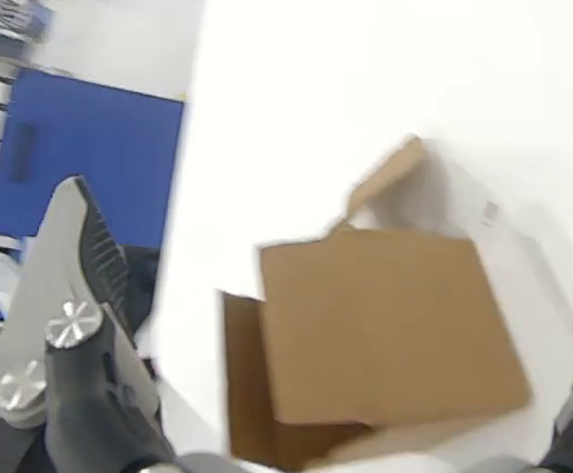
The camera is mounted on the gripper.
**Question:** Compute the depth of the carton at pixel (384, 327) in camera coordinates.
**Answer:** roughly 22.2 cm

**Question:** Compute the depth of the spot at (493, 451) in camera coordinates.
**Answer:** roughly 24.7 cm

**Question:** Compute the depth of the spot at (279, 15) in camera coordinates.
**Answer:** roughly 47.0 cm

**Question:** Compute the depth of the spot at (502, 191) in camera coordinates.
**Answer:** roughly 25.1 cm

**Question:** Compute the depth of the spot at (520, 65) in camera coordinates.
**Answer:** roughly 24.5 cm

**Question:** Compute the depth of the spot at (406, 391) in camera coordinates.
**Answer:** roughly 21.3 cm

